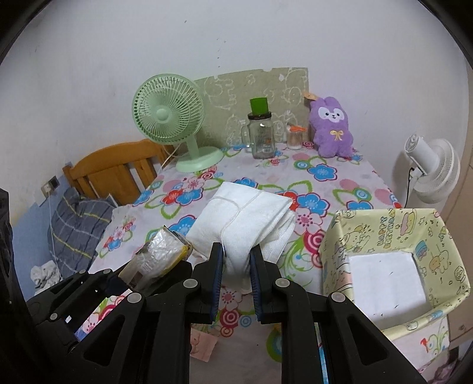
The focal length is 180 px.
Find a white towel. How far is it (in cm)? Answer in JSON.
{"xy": [242, 216], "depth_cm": 12.5}
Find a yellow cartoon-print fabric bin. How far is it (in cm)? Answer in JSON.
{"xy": [368, 239], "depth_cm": 20.0}
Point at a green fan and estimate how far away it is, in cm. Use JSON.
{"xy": [168, 103], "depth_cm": 39.3}
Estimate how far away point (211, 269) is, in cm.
9.0
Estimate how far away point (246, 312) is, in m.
0.21
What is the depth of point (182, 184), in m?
0.52
